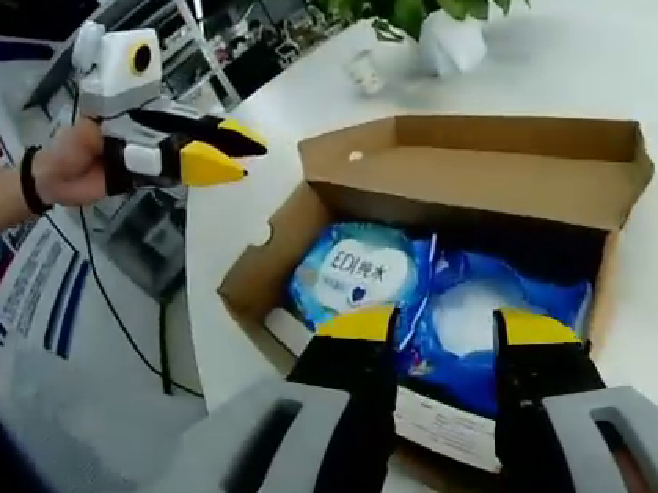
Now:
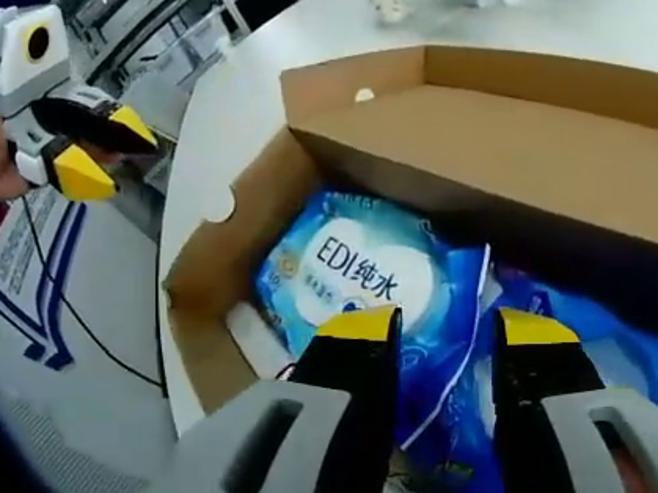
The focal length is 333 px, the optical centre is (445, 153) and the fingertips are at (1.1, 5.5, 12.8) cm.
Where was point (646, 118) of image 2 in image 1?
[555, 150]
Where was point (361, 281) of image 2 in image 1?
[363, 273]
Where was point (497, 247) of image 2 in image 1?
[443, 235]
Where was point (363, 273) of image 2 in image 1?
[364, 268]
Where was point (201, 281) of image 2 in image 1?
[248, 290]
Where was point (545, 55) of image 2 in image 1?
[482, 115]
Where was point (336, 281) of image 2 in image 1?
[346, 277]
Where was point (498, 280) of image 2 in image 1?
[445, 256]
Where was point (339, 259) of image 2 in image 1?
[347, 264]
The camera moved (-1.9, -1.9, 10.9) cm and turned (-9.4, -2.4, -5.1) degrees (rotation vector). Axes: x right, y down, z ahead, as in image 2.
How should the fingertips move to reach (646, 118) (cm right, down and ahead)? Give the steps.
Same point in image 1: (555, 150)
Lens distortion: too large to triangulate
Depth by eye ≈ 20.7 cm
Right of the camera ≈ 14.4 cm
Down from the camera ≈ -2.5 cm
Offset = (right, down, depth) - fingertips = (14.4, -2.5, 20.7) - (1.1, 5.5, 12.8) = (13.3, -8.0, 7.9) cm
Between the fingers? no
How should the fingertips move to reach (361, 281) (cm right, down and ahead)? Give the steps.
Same point in image 1: (363, 273)
Lens distortion: small
Without the rotation = (363, 273) rotated by (9.4, 2.4, 5.1) degrees = (373, 207)
Parallax in y = 207 - 281 = -74 px
Pixels from centre = 207 - 153 = 54 px
Depth = (focal length × move down - pixels from centre × move ahead) / parallax = (333 × (-1.9) - 54 × 10.9) / (-74) = (-632.7 - 588.6) / (-74) = -1221.3 / (-74) = 16.5 cm
Right of the camera ≈ -4.4 cm
Down from the camera ≈ 6.9 cm
Offset = (right, down, depth) - fingertips = (-4.4, 6.9, 16.5) - (1.1, 5.5, 12.8) = (-5.5, 1.4, 3.7) cm
Between the fingers? no
